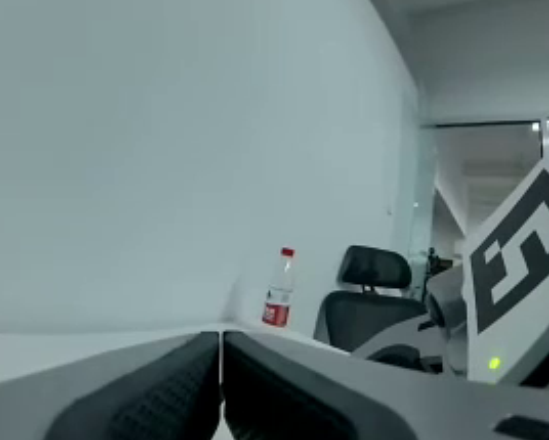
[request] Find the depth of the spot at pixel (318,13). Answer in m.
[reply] 1.051
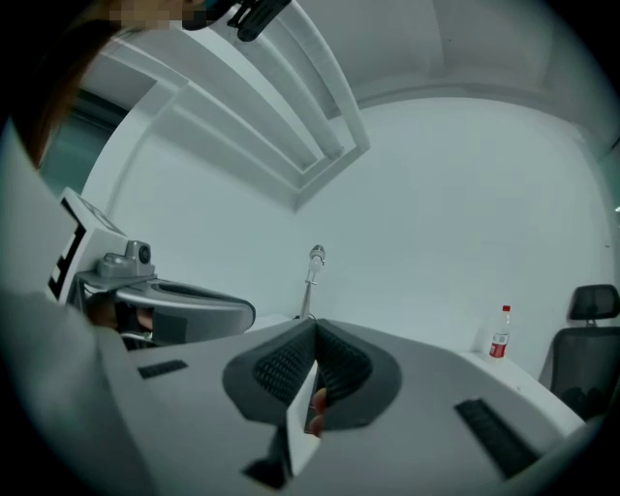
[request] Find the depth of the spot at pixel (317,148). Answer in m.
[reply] 0.987
